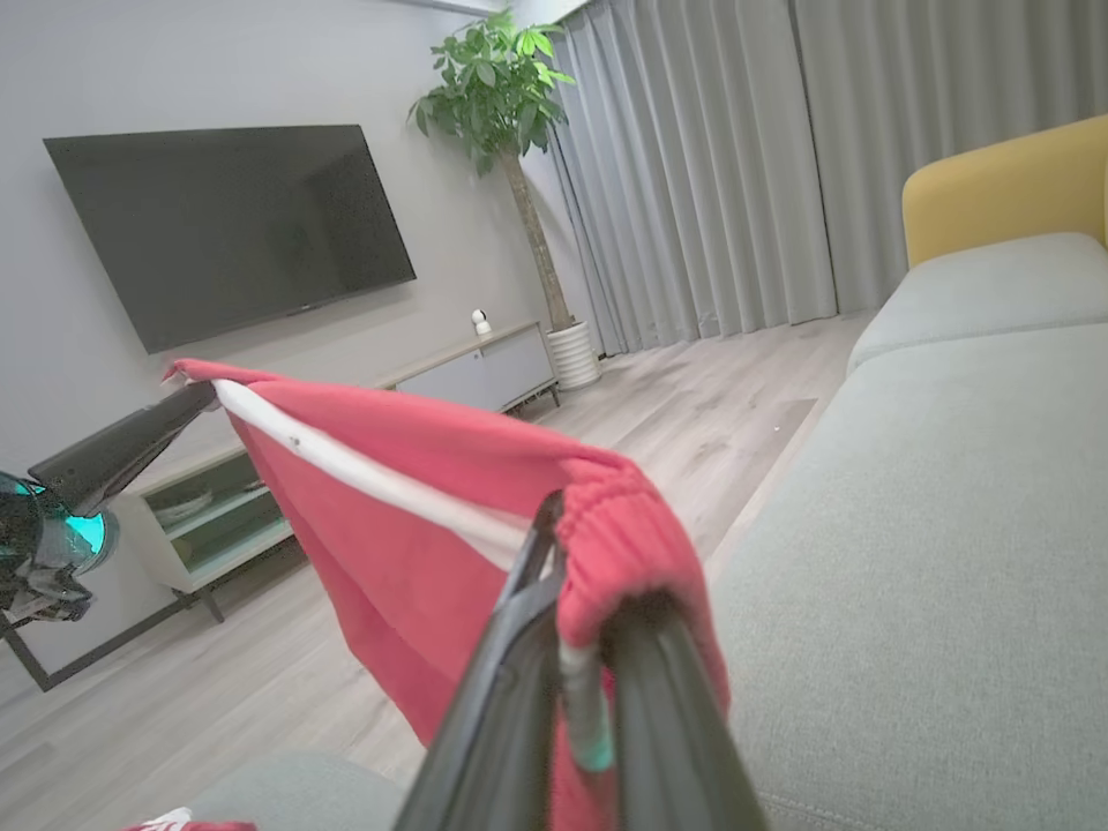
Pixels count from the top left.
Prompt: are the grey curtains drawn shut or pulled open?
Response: the grey curtains are drawn shut.

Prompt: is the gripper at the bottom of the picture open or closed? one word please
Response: closed

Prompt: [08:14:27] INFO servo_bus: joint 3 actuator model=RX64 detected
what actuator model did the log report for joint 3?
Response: the log reported the actuator model as RX64.

Prompt: is the TV at x=223, y=232 thinner than 1 meter across
Answer yes or no.
Response: yes

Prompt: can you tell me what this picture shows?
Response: two robot grippers are holding up a piece of red fabric with a white stripe in a living room with a grey sofa, a wall-mounted tv and a tall potted plant.

